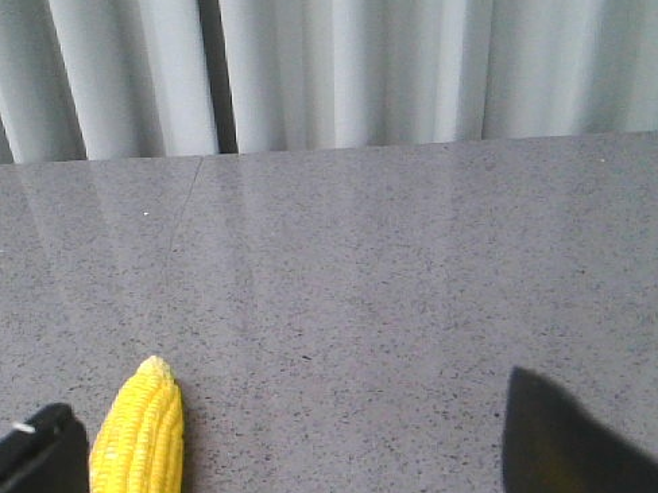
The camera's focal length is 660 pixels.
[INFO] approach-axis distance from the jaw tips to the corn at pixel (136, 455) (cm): 17.5
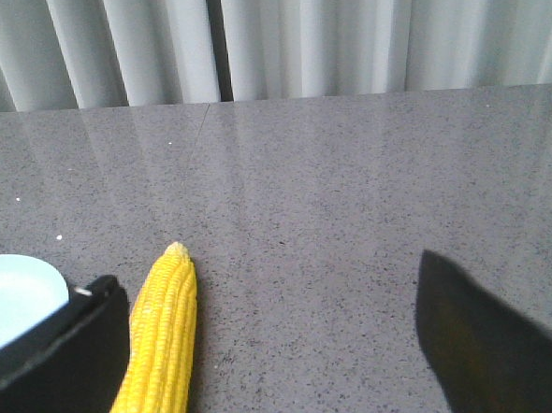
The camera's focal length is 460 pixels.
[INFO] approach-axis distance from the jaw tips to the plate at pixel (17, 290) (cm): 25.2
